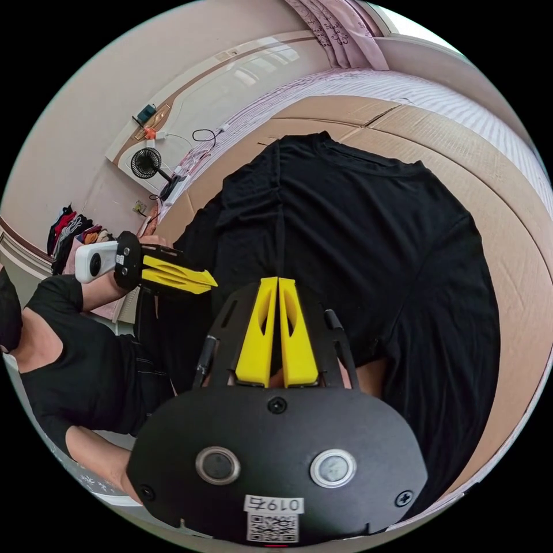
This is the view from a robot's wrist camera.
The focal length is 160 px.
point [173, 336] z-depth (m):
0.335
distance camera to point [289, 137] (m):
0.369
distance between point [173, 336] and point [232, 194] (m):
0.390
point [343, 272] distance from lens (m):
0.197
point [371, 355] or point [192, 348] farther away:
point [192, 348]
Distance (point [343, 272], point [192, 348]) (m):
0.313
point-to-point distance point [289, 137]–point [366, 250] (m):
0.432
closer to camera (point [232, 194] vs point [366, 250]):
point [366, 250]
